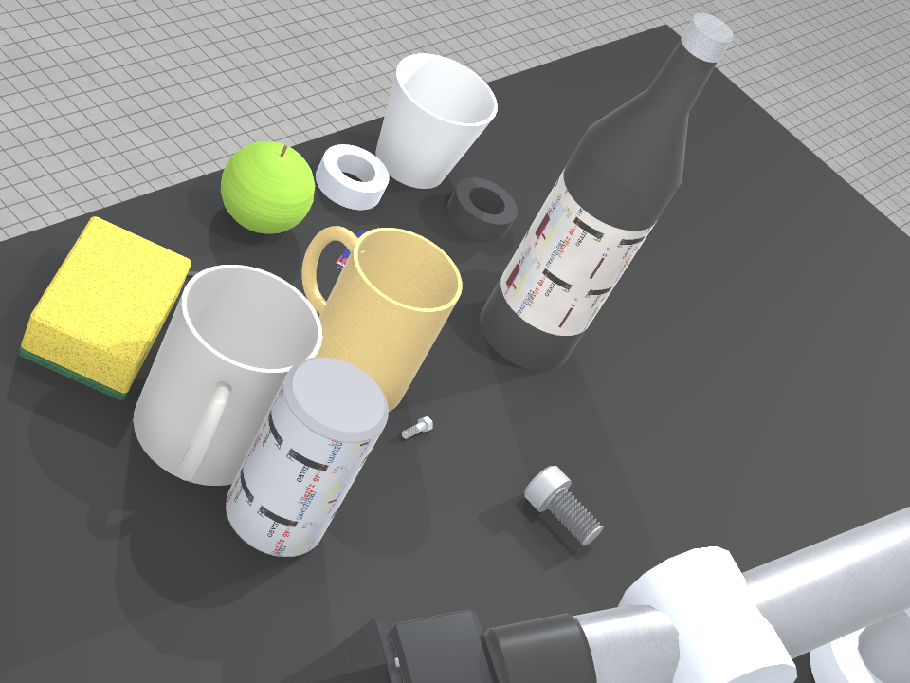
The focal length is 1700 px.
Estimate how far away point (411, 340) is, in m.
1.130
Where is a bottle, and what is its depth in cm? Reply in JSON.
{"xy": [600, 211], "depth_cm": 118.0}
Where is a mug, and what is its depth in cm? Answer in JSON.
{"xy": [216, 387], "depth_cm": 100.9}
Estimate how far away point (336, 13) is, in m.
2.813
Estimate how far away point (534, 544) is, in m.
1.158
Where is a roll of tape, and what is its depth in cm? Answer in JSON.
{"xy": [347, 186], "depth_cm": 131.6}
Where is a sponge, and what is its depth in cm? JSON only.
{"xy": [104, 308], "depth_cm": 109.5}
